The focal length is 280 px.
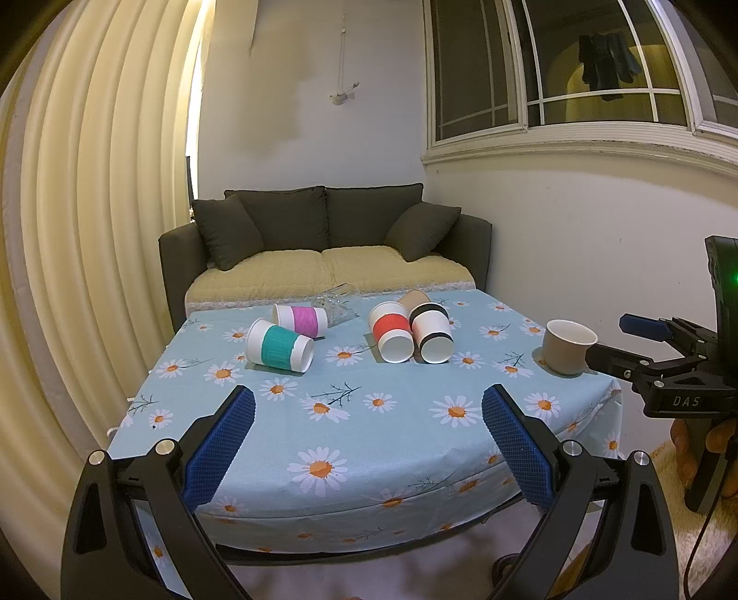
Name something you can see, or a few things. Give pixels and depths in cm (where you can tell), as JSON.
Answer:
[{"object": "black-banded cup", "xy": [431, 333], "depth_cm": 43.1}, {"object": "wall", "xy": [577, 240], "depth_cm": 69.6}, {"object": "brown cup", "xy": [414, 299]}, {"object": "daisy tablecloth", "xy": [369, 429], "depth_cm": 31.4}, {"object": "curtain", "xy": [92, 231]}, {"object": "teal-banded cup", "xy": [279, 345], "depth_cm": 39.6}]

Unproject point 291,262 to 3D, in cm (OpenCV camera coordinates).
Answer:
(-32.5, -19.0, 114.7)

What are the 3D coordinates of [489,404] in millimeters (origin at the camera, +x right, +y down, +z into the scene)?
(49, 39, 105)

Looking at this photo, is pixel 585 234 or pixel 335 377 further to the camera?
pixel 585 234

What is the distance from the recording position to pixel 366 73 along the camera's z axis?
1.289 m

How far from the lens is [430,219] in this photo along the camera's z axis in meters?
1.214

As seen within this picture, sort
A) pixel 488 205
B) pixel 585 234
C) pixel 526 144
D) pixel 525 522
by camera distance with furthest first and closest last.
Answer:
1. pixel 488 205
2. pixel 526 144
3. pixel 585 234
4. pixel 525 522

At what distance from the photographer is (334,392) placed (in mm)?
379

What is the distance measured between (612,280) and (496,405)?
808 millimetres

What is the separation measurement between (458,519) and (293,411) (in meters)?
0.331

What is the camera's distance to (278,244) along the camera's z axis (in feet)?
4.471

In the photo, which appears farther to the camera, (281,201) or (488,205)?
(281,201)

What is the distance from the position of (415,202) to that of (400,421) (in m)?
1.344

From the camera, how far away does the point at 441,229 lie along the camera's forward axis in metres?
1.196

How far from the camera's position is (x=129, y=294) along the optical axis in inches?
32.43

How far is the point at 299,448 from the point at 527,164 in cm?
110.2

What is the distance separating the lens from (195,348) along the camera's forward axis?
1.515 ft

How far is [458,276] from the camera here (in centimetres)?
111.8
